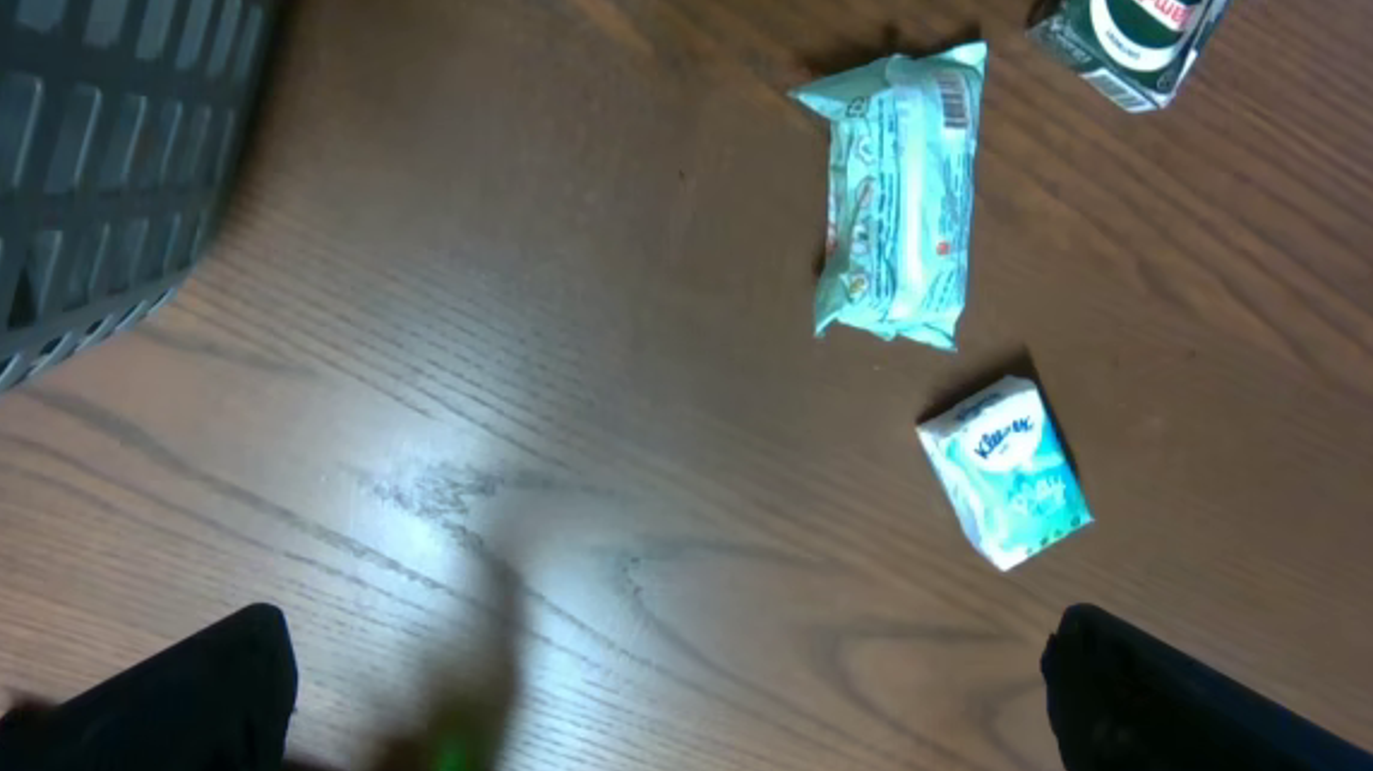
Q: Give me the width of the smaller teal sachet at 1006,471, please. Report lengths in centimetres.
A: 5.4
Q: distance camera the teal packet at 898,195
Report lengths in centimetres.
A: 30.7
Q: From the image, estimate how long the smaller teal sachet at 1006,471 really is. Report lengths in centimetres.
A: 7.6
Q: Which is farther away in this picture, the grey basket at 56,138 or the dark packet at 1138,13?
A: dark packet
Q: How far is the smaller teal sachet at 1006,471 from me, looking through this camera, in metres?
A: 0.341
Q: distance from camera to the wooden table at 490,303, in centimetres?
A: 33.9
